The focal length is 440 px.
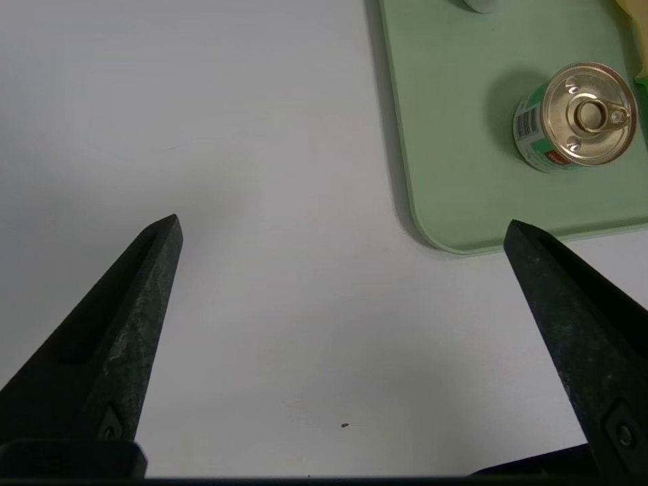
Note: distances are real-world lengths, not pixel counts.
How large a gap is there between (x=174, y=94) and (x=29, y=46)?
0.291 ft

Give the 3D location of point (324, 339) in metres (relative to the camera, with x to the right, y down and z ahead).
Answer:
(0.000, 0.061, 0.274)

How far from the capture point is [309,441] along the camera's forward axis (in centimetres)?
26.9

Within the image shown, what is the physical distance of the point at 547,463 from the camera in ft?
0.976

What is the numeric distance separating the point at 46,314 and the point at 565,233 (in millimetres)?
339

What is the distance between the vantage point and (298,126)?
279 mm

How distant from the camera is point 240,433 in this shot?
0.859 feet

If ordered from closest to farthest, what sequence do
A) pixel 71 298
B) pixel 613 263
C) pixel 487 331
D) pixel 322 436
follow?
pixel 71 298, pixel 322 436, pixel 487 331, pixel 613 263

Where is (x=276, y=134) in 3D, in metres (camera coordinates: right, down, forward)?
(-0.030, -0.069, 0.277)

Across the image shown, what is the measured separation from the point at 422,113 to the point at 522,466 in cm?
24.6

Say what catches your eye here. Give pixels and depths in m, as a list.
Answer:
- tin can (576,117): 0.275 m

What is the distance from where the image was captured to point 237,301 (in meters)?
0.266

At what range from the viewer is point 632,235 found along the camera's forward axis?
0.319 m

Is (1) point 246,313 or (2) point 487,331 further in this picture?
(2) point 487,331

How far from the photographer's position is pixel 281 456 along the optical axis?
0.871 feet

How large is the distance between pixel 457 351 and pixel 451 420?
4.5cm

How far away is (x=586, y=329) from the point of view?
0.288 ft

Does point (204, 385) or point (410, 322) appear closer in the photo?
point (204, 385)
